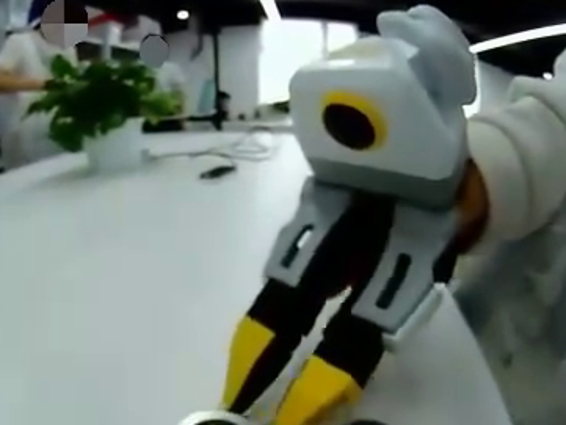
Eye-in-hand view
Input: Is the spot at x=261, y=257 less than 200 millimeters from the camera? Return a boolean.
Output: False
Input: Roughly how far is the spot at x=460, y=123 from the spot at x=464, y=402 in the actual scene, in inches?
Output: I'd say 6.0 inches.
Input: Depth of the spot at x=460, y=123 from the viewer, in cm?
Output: The camera is 13.0 centimeters from the spot at x=460, y=123.
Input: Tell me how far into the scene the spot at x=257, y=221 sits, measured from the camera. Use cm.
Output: Close to 40.9 centimeters.
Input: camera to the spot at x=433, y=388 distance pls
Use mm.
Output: About 169 millimeters.
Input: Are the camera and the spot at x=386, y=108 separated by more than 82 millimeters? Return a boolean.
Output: True
